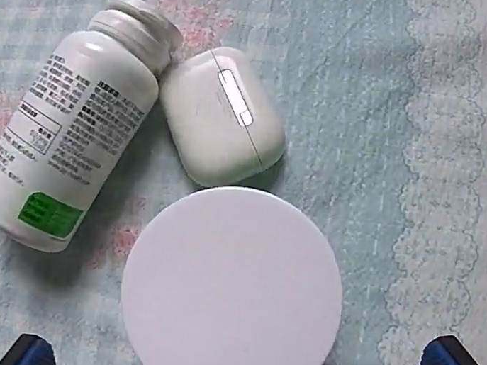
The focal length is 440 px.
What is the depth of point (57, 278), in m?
0.186
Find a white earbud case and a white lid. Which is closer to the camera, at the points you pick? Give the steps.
White earbud case: pixel (224, 115), depth ≈ 17.0 cm
White lid: pixel (231, 307), depth ≈ 12.7 cm
Compare the depths: 12.7 < 17.0
Closer: white lid
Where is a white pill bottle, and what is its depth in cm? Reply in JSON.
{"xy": [68, 130], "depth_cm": 15.1}
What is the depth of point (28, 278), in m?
0.187
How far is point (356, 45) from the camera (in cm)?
18.6
